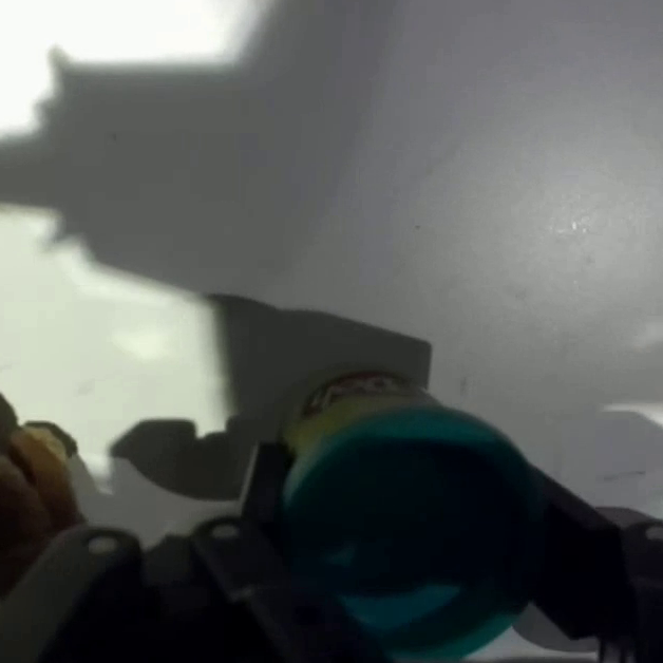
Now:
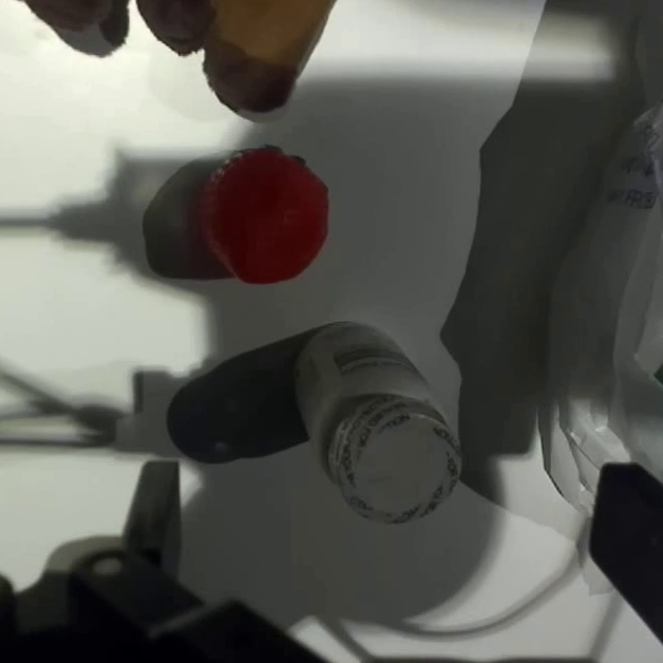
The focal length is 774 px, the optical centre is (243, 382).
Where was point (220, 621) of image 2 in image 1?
on the gripper
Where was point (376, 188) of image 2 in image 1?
out of view
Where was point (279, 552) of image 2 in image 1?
out of view
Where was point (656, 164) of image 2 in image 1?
out of view
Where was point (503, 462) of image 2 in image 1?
out of view
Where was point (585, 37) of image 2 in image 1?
out of view
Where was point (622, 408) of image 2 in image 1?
out of view
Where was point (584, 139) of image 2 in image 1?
out of view
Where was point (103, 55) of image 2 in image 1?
out of view
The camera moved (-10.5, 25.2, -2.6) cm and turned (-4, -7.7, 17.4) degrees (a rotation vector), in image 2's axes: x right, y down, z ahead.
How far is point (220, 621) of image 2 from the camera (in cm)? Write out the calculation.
Same point in image 1: it moves with the camera, so can't triangulate
Depth ~ 9.5 cm
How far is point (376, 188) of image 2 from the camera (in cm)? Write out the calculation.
Same point in image 1: out of view, so can't triangulate
Depth ~ 29.4 cm
